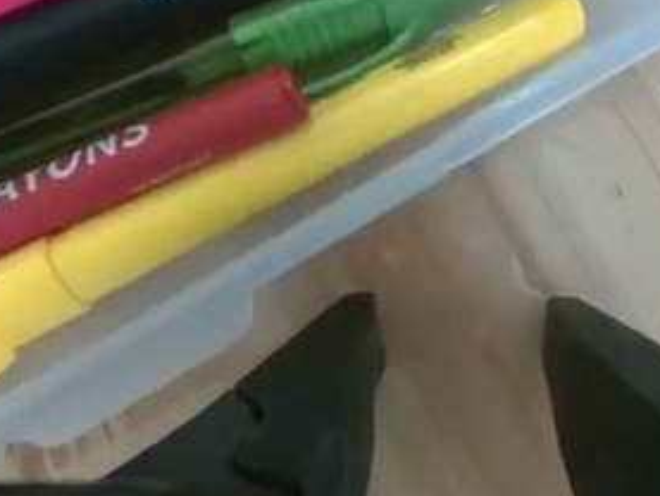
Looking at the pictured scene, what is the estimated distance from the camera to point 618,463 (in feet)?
0.262

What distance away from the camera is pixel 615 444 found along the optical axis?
8.0 centimetres

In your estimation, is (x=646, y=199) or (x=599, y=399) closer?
(x=599, y=399)

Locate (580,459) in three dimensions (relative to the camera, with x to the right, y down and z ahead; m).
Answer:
(0.030, 0.025, 0.091)

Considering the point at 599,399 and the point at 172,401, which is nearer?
the point at 599,399

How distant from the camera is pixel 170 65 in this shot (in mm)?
94

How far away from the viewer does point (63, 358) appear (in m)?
0.111

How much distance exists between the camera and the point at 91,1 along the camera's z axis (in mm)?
91

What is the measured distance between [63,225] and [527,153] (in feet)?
0.204

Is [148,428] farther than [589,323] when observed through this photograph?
Yes

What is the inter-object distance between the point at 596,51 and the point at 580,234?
0.085 ft

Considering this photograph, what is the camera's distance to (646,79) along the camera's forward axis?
105 millimetres

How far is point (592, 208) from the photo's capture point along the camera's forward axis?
0.352 feet

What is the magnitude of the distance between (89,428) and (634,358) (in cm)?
7.5

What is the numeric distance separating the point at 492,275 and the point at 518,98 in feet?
0.082

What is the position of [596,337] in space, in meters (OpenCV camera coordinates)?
(0.031, 0.010, 0.088)

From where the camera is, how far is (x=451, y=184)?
10.6cm

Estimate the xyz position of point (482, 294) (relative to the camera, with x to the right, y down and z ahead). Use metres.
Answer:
(0.022, 0.006, 0.109)

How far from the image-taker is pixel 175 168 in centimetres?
9.5

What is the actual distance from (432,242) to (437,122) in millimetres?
17

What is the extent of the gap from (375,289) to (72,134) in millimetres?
44
